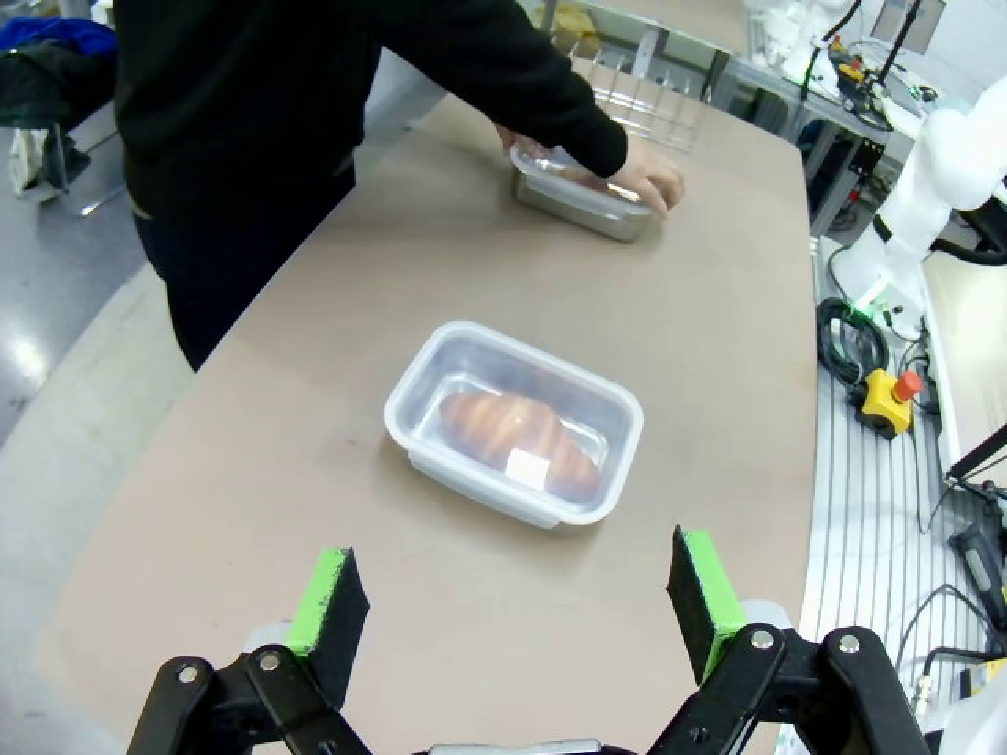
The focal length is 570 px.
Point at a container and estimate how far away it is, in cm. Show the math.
Position in the image: (466, 362)
Endpoints: (399, 379), (625, 476)
Apparent size = √((625 - 399)² + (476 - 379)²) = 246 px
Actual size ≈ 19.7 cm
Distance from the camera = focal length · actual size / apparent size = 570 · 19.7 / 246 = 45.6 cm
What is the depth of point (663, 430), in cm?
53.0
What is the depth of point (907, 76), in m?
1.643
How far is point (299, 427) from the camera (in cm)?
47.6
